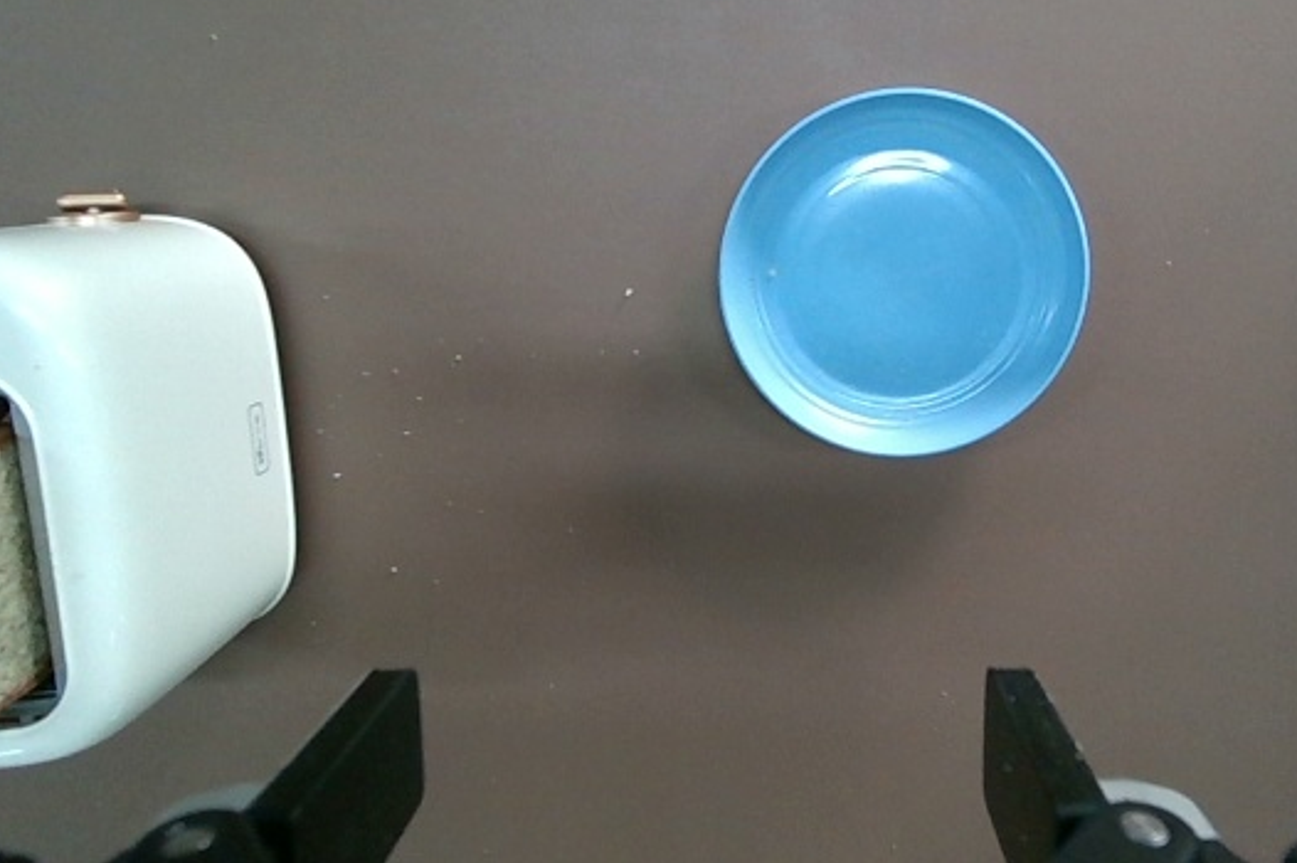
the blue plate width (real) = 19.7 cm
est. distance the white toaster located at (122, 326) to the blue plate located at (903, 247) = 37.1 cm
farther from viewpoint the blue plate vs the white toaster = the blue plate
